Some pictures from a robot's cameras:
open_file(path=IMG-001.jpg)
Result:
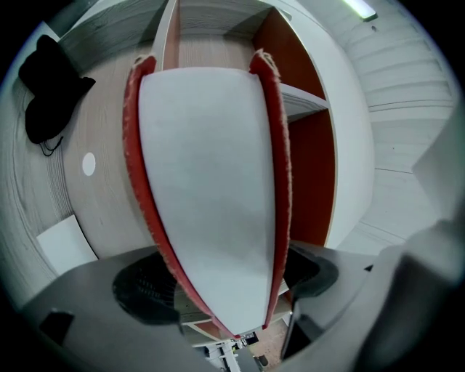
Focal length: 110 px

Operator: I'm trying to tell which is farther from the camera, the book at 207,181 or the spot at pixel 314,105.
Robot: spot at pixel 314,105
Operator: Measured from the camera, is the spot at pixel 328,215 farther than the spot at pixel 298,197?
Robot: no
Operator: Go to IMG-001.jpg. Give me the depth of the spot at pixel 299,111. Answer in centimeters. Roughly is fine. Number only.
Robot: 14
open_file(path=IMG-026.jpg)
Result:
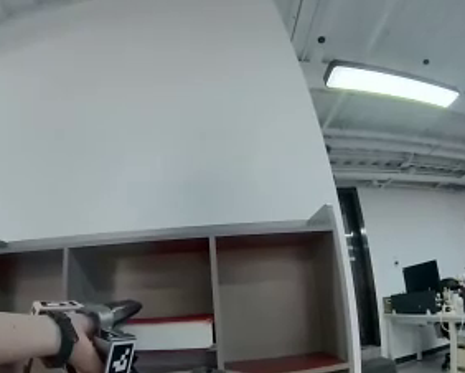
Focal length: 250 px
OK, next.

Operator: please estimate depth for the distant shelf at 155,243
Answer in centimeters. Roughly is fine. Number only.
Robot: 49
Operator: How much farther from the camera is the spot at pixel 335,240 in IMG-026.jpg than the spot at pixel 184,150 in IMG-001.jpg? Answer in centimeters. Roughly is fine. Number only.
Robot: 43
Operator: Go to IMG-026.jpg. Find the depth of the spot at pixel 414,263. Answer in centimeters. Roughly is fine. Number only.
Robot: 335
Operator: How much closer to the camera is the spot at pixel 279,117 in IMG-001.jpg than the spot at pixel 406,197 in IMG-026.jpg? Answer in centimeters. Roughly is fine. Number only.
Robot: 379
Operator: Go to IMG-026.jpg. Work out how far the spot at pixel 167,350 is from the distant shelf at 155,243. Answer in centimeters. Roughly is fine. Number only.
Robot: 22
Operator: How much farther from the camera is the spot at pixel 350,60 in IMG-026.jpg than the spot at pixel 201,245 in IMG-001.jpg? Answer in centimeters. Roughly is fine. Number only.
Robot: 192
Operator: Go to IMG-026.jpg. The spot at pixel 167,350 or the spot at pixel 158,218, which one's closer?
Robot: spot at pixel 167,350
